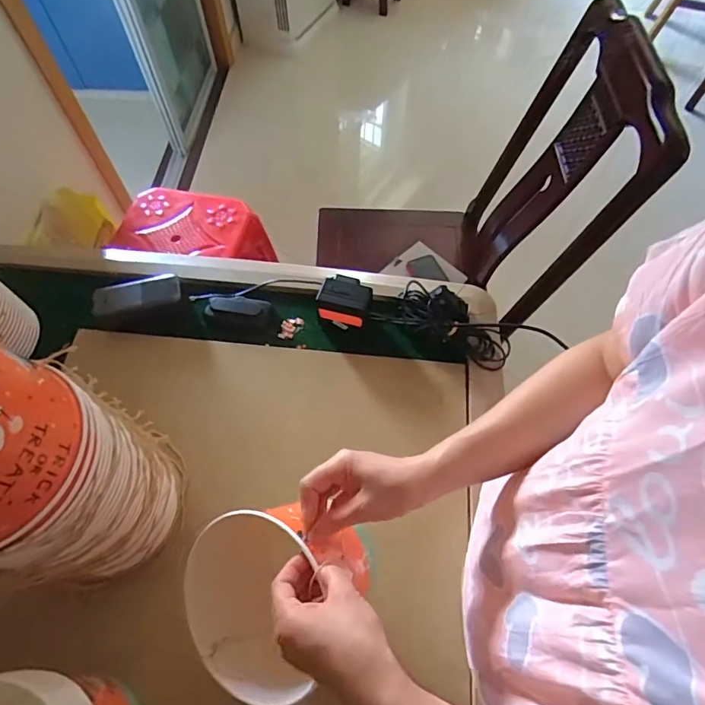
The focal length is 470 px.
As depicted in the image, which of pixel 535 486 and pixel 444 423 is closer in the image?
pixel 535 486

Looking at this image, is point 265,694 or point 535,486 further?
point 265,694

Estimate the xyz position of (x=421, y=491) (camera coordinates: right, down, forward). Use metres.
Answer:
(0.058, 0.117, 0.404)

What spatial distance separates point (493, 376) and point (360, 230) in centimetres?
69.4

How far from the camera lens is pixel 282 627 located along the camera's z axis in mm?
349

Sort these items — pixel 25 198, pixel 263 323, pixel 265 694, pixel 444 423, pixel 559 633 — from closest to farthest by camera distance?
pixel 559 633 → pixel 265 694 → pixel 444 423 → pixel 263 323 → pixel 25 198

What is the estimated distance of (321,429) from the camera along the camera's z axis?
0.675 meters

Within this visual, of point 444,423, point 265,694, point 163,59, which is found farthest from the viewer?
point 163,59

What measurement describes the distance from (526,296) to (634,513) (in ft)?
2.332

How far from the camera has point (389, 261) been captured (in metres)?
1.270

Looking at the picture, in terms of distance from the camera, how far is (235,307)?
2.402 feet

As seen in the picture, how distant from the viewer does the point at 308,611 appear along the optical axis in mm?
352

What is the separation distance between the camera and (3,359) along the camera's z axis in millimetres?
328

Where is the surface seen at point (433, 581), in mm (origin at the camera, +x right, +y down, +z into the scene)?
(97, 274, 577)

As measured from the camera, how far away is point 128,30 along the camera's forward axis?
185.3 centimetres

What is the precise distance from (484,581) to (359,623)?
0.143 meters

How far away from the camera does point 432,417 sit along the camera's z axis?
0.665 m

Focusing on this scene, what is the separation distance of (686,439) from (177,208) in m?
1.081

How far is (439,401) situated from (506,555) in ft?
0.965

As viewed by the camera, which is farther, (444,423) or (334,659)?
(444,423)

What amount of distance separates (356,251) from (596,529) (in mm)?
1038

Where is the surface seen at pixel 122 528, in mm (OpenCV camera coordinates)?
(-231, 176, 473)

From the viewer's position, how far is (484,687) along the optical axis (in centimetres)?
41.2
